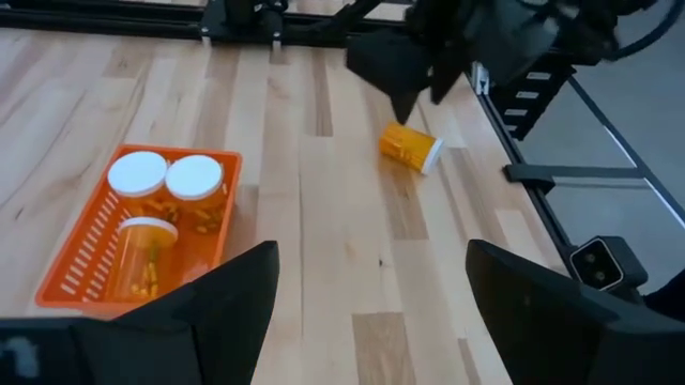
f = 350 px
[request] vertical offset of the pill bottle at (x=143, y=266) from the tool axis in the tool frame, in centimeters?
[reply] down: 9.6 cm
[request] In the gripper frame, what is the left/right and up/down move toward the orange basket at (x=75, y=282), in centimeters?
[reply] left: 20.8 cm, down: 9.1 cm
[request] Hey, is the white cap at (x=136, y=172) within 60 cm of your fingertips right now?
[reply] yes
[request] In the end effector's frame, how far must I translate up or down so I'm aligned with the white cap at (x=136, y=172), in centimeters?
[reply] down: 2.4 cm
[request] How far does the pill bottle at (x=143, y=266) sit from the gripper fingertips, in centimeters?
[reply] 24.8 cm
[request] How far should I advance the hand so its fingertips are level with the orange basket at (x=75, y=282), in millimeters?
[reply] 118 mm
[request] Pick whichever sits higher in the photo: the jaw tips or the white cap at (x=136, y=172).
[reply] the white cap at (x=136, y=172)
